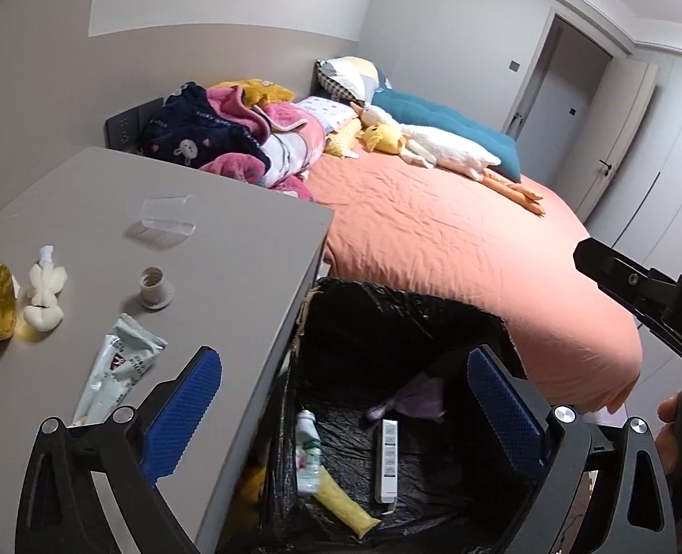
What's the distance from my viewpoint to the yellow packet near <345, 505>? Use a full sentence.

In this image, the depth of the yellow packet near <345, 505> is roughly 36.3 cm.

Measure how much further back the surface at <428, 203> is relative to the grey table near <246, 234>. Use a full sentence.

The surface at <428, 203> is farther from the camera than the grey table near <246, 234> by 77.4 cm.

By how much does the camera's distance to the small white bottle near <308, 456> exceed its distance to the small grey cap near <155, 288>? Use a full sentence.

Subtracting the depth of the small grey cap near <155, 288> from that of the small white bottle near <308, 456> gives 17.1 cm.

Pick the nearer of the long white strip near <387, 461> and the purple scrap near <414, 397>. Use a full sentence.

From the camera's viewpoint, the closer of the long white strip near <387, 461> and the purple scrap near <414, 397> is the long white strip.

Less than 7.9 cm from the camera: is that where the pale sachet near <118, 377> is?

Nope.

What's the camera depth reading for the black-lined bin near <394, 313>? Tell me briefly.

The depth of the black-lined bin near <394, 313> is 44.9 cm.

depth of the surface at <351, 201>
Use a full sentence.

The distance from the camera to the surface at <351, 201> is 95.6 cm.

